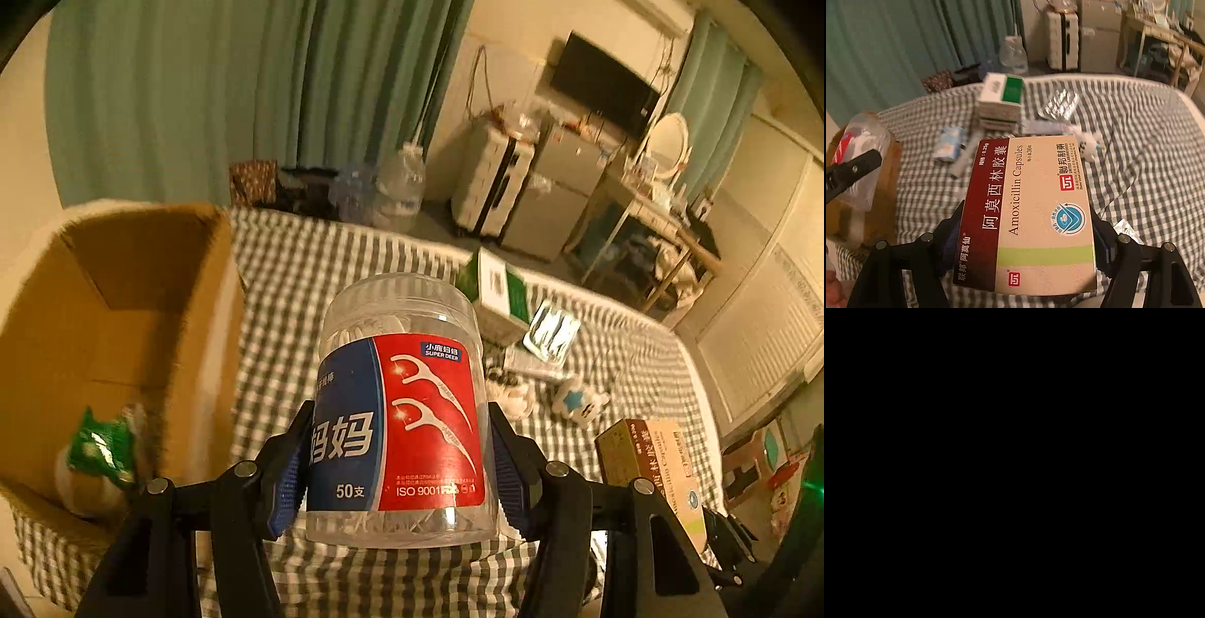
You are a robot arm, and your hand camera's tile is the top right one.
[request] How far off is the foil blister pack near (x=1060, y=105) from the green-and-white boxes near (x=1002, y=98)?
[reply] roughly 125 mm
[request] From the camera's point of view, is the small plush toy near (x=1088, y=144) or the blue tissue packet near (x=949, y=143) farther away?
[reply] the blue tissue packet
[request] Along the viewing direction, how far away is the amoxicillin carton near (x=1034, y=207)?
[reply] roughly 84 mm
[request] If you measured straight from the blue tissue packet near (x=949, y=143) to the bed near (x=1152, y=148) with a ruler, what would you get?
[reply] roughly 389 mm
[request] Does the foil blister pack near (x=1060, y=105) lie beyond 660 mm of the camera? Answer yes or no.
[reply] no
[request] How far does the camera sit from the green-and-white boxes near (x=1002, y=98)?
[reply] roughly 281 mm
